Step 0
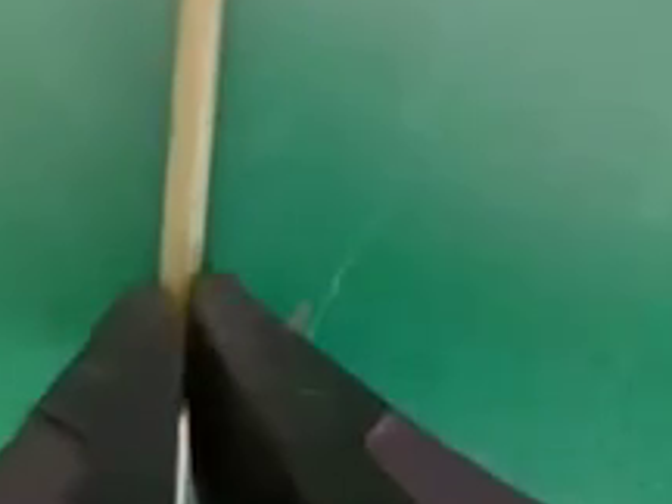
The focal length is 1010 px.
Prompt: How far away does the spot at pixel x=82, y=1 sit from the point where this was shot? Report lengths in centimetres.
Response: 9.9 centimeters

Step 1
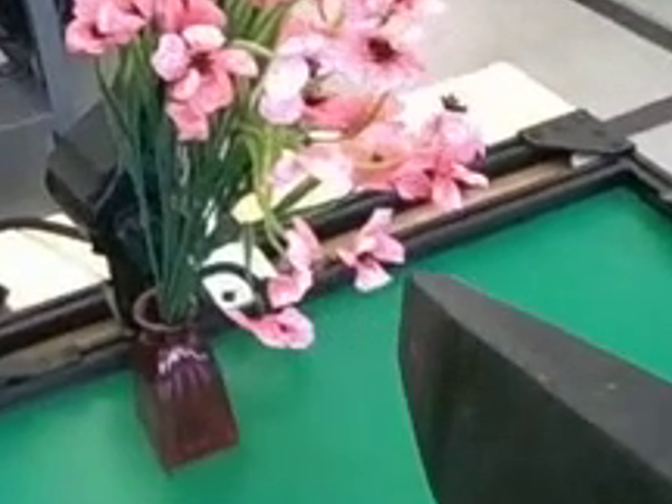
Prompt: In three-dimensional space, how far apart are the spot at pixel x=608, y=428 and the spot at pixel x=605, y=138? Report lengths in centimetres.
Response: 78.8 centimeters

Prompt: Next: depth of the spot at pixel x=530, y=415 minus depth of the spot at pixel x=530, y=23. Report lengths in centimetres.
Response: -255.3 centimeters

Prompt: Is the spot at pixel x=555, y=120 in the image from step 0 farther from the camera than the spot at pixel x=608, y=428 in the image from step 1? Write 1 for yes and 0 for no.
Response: 1

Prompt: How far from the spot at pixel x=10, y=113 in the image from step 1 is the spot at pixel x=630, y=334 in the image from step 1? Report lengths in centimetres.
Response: 154.2 centimeters

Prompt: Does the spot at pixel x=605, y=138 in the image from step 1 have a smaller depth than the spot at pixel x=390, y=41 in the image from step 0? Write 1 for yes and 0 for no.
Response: 0

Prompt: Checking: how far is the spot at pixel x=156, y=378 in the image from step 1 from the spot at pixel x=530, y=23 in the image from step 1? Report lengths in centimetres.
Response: 221.1 centimeters

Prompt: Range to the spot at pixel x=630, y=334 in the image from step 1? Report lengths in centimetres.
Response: 71.4 centimeters

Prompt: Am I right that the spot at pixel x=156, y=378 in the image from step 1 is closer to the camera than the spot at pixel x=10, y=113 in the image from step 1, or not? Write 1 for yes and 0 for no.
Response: 1

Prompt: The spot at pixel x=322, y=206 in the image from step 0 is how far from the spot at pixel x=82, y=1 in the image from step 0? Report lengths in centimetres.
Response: 3.2 centimeters

